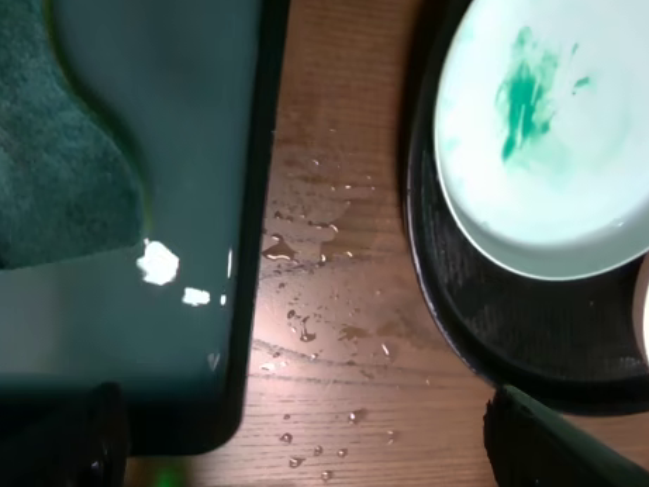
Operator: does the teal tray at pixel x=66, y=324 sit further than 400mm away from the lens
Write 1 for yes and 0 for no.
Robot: 0
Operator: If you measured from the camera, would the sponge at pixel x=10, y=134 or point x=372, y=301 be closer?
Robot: the sponge at pixel x=10, y=134
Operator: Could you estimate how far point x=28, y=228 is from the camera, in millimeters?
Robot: approx. 183mm
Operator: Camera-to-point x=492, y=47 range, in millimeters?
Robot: approx. 226mm
